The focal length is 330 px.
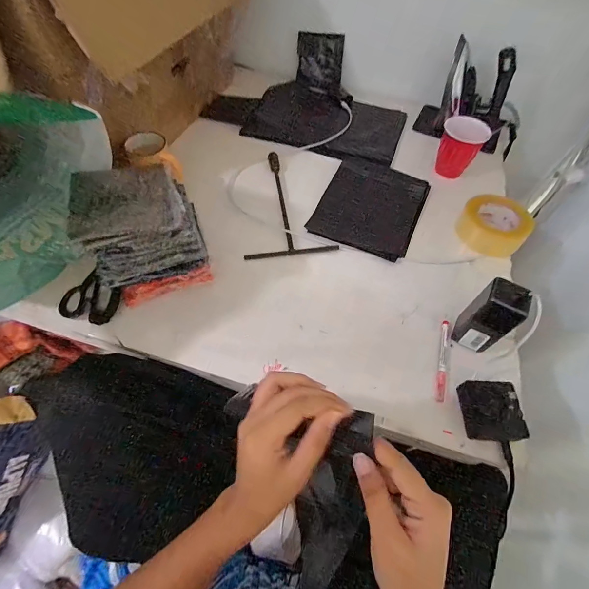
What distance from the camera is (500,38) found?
914 millimetres

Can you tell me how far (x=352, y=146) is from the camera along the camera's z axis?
0.82 metres

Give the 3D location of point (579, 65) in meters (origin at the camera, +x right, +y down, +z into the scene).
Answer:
(0.709, -0.568, 0.797)

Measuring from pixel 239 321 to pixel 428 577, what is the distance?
405mm

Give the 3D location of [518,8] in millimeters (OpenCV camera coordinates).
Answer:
(599, -766, 858)

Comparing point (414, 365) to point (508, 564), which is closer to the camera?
point (414, 365)

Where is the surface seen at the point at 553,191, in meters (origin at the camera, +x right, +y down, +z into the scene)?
(0.637, -0.253, 0.799)

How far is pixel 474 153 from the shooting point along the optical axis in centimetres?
70.8

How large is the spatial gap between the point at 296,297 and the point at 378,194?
1.036 ft

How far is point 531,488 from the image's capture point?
63.4 centimetres

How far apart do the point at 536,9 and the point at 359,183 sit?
70.0cm

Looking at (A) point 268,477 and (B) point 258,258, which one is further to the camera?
(B) point 258,258

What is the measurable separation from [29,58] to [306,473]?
2.175 ft

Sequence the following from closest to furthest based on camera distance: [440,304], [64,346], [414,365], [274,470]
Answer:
[274,470], [414,365], [440,304], [64,346]

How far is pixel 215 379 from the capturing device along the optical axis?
0.53 metres

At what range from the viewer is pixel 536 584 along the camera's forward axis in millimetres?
568

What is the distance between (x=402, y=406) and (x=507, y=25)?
108.2 centimetres

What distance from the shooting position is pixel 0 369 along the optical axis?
0.79m

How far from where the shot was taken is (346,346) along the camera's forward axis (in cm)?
54.1

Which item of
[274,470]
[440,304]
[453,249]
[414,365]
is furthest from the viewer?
[453,249]

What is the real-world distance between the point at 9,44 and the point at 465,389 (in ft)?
2.67

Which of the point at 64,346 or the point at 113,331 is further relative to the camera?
the point at 64,346

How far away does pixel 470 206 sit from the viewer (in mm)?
642
